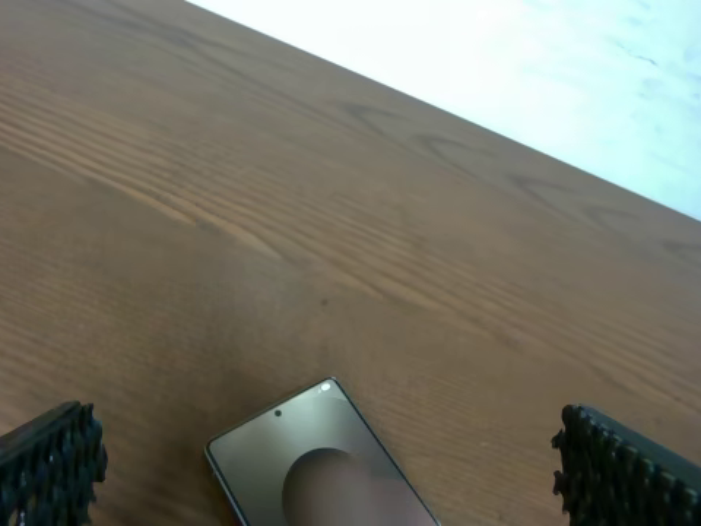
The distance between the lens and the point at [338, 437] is 0.24 m.
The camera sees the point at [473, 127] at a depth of 0.59 m.
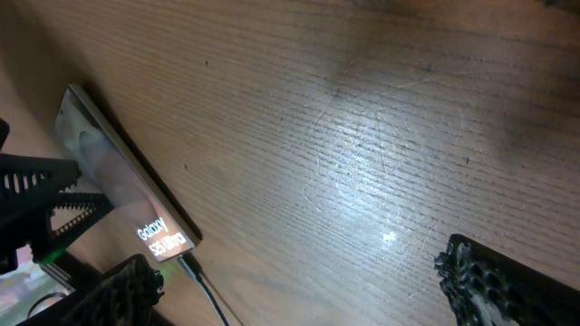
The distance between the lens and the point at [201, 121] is 0.19 m.
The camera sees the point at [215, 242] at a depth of 0.24 m.
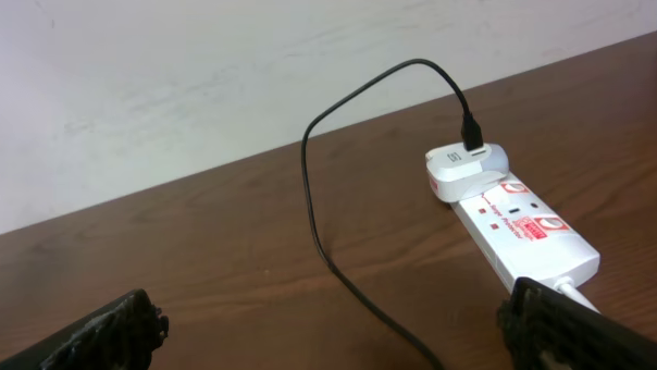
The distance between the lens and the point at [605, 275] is 0.25 m.
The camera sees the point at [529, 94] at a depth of 0.51 m.
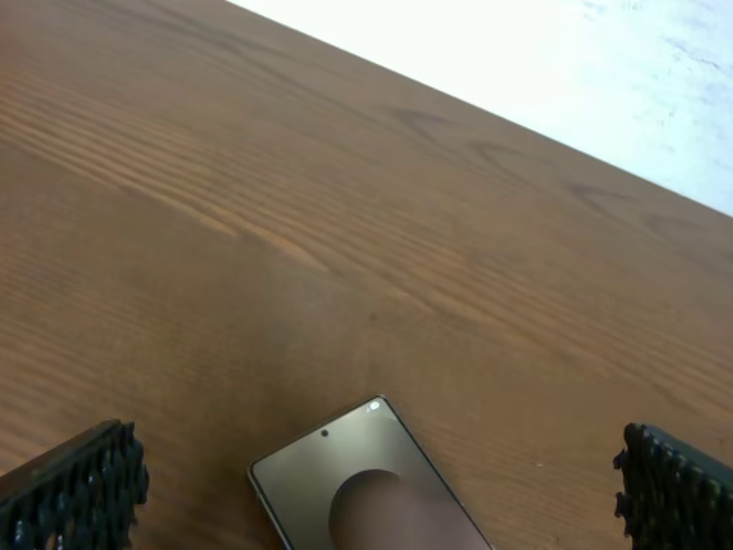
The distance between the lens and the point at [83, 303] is 0.25 m.
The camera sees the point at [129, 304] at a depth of 0.26 m.
